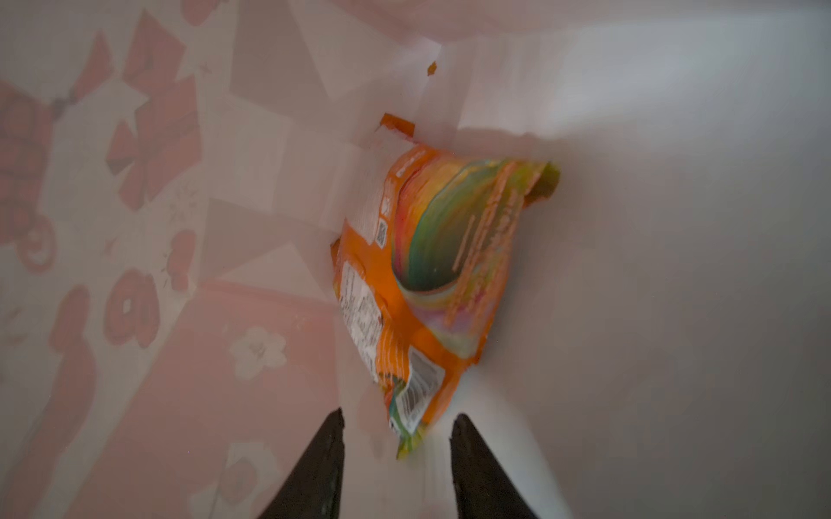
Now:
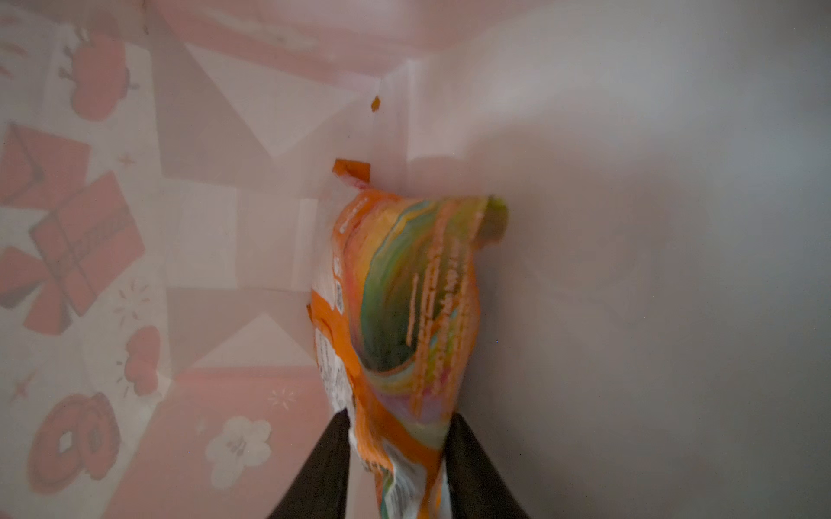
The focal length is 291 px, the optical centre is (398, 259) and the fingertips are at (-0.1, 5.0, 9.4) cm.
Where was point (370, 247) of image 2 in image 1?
[430, 190]
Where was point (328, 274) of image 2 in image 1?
[372, 213]
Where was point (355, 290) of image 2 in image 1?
[407, 224]
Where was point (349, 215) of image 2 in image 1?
[407, 162]
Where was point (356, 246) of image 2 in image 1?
[415, 189]
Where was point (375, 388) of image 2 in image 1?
[412, 305]
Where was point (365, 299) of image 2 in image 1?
[417, 232]
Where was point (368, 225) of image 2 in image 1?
[430, 172]
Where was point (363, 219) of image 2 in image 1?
[423, 167]
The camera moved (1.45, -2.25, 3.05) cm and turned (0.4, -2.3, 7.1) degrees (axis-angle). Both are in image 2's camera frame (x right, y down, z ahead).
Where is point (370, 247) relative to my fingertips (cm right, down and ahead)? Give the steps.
In image 1: (430, 190)
Lens distortion: small, but non-square pixels can throw off triangulation
Depth ~ 7.9 cm
Right of the camera = (x - centre x) * depth / focal length = (370 - 398) * 7.9 / 291 = -0.8 cm
Down from the camera = (y - centre y) * depth / focal length = (247 - 259) * 7.9 / 291 = -0.3 cm
From the fingertips = (right, down, depth) - fingertips = (-0.8, -0.3, 7.9) - (-0.1, 5.0, 9.4) = (-0.7, -5.3, -1.5) cm
Between the fingers? no
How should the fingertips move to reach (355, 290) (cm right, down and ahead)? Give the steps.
In image 1: (407, 224)
Lens distortion: small
With the camera's turn undone = (407, 224) rotated by (-0.4, 2.3, -7.1) degrees = (414, 224)
Parallax in y = 224 - 290 = -66 px
Pixels from centre = 224 - 259 = -35 px
Depth = (focal length * move down - pixels from centre * move ahead) / parallax = (291 * (-2.25) - (-35) * 3.05) / (-66) = (-654.75 - (-106.75)) / (-66) = -548 / (-66) = 8.3 cm
Right of the camera = (x - centre x) * depth / focal length = (355 - 398) * 8.3 / 291 = -1.2 cm
Down from the camera = (y - centre y) * depth / focal length = (290 - 259) * 8.3 / 291 = 0.9 cm
From the fingertips = (right, down, depth) - fingertips = (-1.2, 0.9, 8.3) - (-0.1, 5.0, 9.4) = (-1.1, -4.1, -1.1) cm
Between the fingers? no
